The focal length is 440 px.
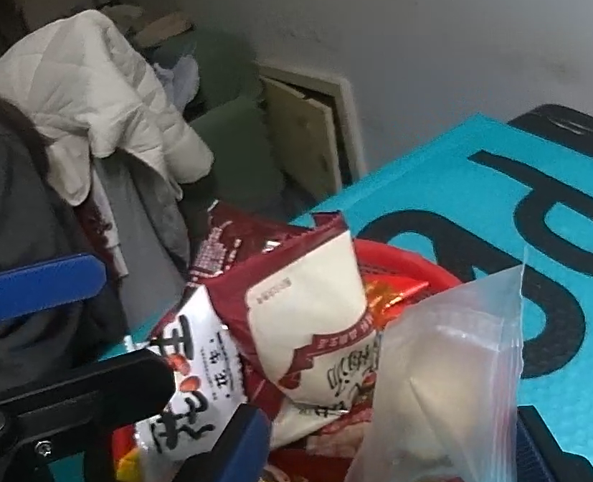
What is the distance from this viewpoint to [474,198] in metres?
0.32

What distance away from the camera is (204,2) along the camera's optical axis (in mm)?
1241

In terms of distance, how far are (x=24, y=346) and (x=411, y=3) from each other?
2.199 feet

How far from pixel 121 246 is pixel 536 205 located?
616 millimetres

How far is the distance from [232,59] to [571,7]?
0.89 metres

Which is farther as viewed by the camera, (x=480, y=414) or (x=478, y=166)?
(x=478, y=166)

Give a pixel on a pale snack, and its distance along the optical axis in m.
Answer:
(447,379), 0.116 m

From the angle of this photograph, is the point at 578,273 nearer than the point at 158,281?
Yes

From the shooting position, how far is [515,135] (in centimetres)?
37.5

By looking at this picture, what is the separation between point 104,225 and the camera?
679 millimetres

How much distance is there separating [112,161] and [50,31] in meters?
0.26

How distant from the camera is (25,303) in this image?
141mm

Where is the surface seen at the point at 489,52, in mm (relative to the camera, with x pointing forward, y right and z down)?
(496, 234, -253)

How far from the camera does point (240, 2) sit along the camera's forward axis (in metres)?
1.03

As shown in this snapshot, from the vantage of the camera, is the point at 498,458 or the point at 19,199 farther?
the point at 19,199

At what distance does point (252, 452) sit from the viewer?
0.317 feet

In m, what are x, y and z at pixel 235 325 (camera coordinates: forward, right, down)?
(0.133, -0.019, 0.025)

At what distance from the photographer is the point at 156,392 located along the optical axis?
0.341 feet

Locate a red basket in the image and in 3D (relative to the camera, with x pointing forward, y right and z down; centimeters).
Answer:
[417,265], at (20.5, 5.8, 1.1)
